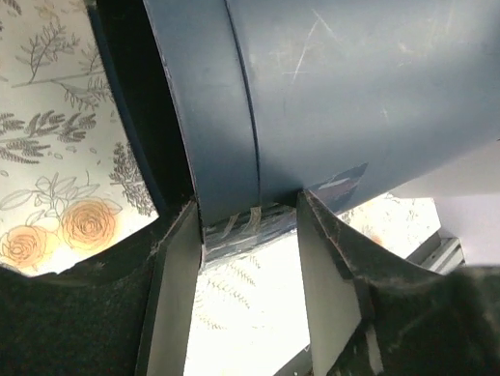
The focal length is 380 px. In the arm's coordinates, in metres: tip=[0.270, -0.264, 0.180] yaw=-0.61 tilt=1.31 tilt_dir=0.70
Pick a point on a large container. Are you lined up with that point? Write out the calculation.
Large container: at (337, 52)
Where the gripper would land, going straight down: (249, 196)
Error right in the picture ≈ -0.011 m (measured parallel to the ground, though from here the point appears right of the landing spot)
Error up in the picture ≈ 0.036 m
Picture right, in the arm's axes = (cos(yaw), sin(yaw)) = (cos(-0.61), sin(-0.61)) = (0.820, -0.573)
Picture up, in the arm's axes = (-sin(yaw), cos(yaw)) = (0.573, 0.820)
Move = error right · picture right + error up · picture up = -0.011 · (0.820, -0.573) + 0.036 · (0.573, 0.820) = (0.012, 0.036) m
New position = tip + move = (0.270, -0.264) + (0.012, 0.036) = (0.282, -0.228) m
Length of the move = √(0.012² + 0.036²) = 0.038 m
Lined up (within 0.02 m)? 0.038 ≥ 0.02, so no
